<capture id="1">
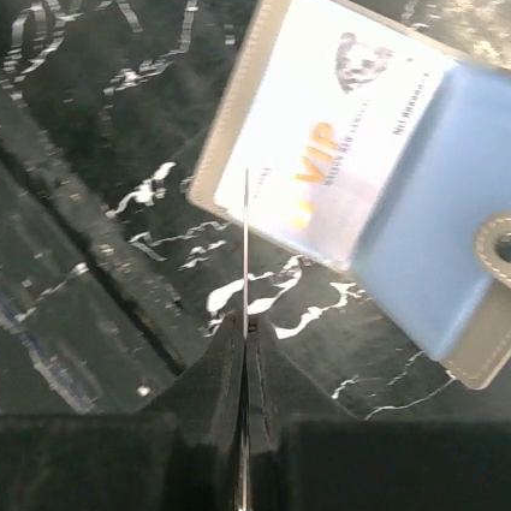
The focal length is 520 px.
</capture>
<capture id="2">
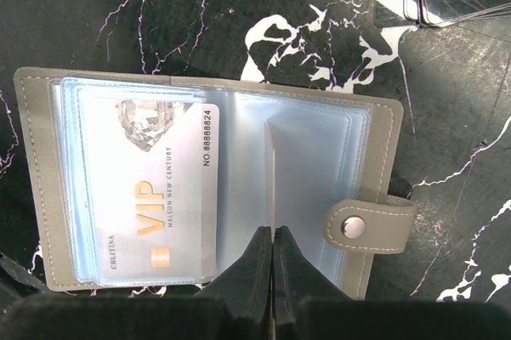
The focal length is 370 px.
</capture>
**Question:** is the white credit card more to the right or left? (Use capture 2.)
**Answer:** Left.

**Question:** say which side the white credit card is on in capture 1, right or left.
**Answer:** Right.

